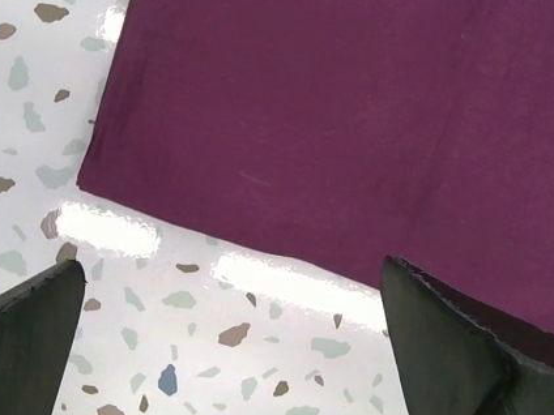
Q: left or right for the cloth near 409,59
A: right
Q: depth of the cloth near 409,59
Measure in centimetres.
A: about 30.2 centimetres
